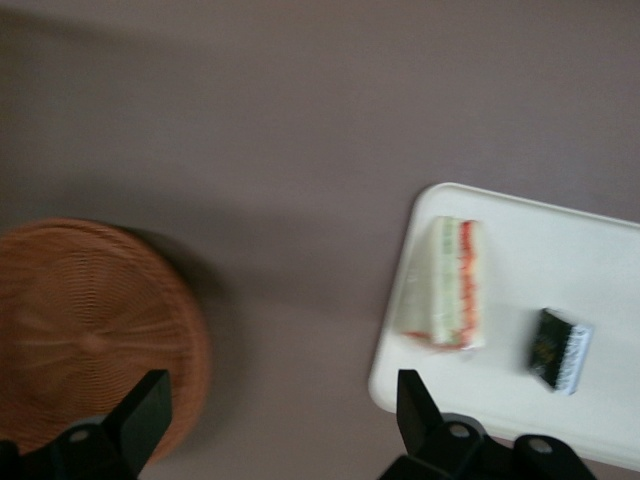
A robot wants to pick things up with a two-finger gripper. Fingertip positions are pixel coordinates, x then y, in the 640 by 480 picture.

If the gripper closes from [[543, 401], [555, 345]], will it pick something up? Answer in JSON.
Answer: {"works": false, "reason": "finger_hits_object"}

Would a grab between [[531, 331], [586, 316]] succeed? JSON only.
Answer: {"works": true}

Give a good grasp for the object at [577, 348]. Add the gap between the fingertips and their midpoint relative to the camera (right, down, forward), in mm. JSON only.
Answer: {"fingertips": [[518, 346], [591, 355]], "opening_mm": 78, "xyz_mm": [255, 116, 423]}

